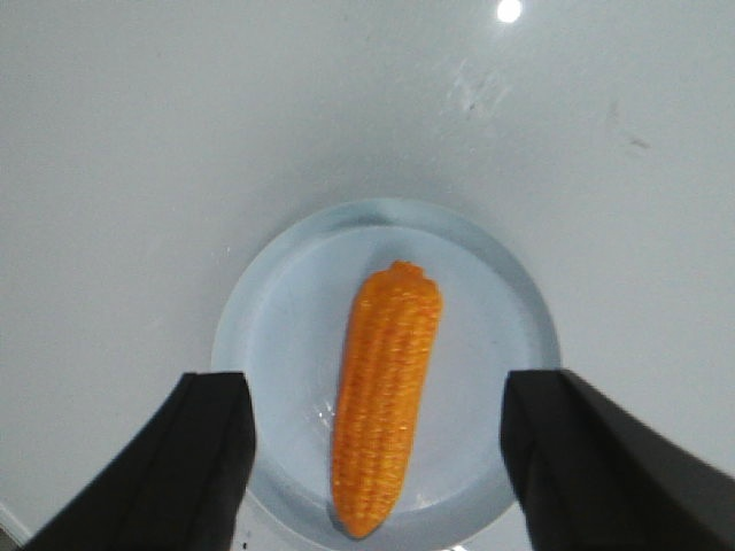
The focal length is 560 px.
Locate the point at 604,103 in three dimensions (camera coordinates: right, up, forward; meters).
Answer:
(0.132, 0.086, 0.311)

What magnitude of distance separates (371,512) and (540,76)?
0.246 meters

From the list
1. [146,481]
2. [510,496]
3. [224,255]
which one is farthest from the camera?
[224,255]

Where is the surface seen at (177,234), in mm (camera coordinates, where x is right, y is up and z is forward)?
(-107, 16, 326)

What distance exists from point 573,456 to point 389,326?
0.597 feet

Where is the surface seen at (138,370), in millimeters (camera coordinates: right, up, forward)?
(-128, -61, 324)

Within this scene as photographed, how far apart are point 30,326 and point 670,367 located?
0.356 m

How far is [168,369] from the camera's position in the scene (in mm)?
322

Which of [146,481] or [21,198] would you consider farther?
[21,198]

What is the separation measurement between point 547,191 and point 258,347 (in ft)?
0.594

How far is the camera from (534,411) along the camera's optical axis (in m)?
0.097

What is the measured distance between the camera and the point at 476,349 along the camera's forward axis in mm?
308

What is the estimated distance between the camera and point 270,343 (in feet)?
1.034

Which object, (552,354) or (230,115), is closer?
(552,354)

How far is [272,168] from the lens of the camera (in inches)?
12.74

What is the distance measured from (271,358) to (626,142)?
0.227 meters

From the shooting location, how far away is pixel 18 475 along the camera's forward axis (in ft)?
1.077

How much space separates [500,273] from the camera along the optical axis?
30.8 cm

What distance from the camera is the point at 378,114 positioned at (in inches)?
12.61

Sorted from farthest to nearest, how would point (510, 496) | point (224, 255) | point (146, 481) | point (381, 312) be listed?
point (224, 255)
point (510, 496)
point (381, 312)
point (146, 481)

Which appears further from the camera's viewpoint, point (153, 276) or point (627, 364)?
point (153, 276)

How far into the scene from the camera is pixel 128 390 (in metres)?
0.324

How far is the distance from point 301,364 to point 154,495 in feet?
0.771
